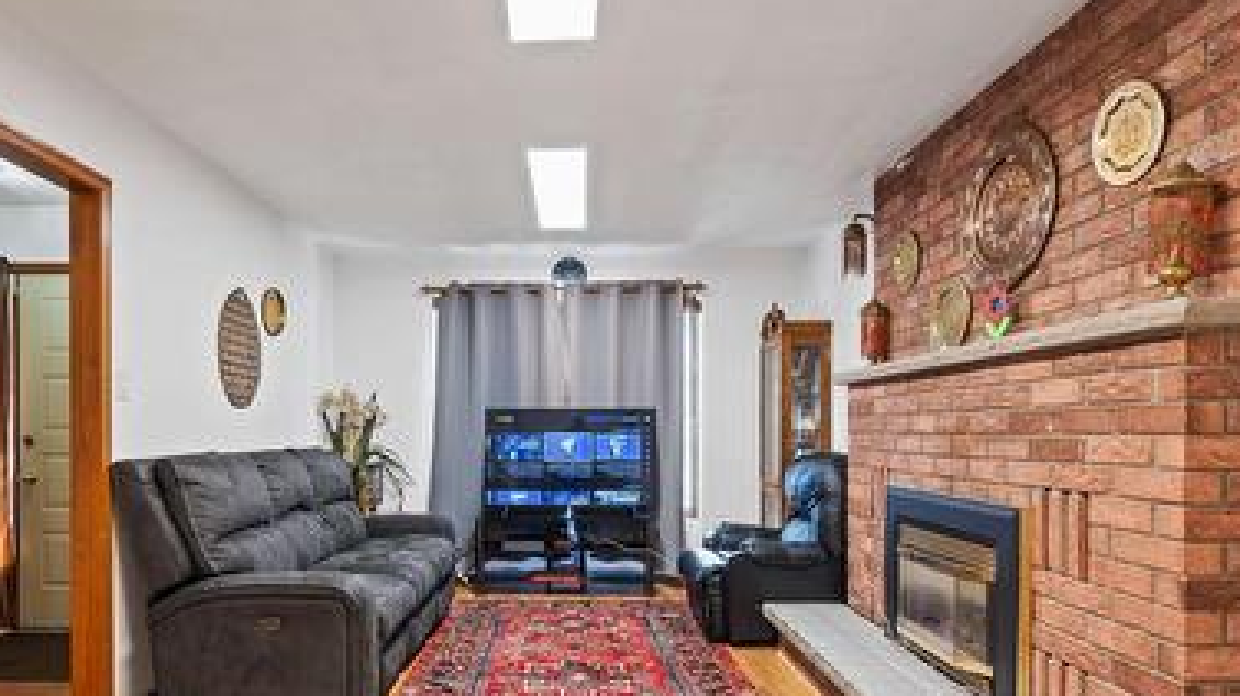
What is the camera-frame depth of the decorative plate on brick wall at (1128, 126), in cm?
215.6
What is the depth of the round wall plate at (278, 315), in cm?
467.4
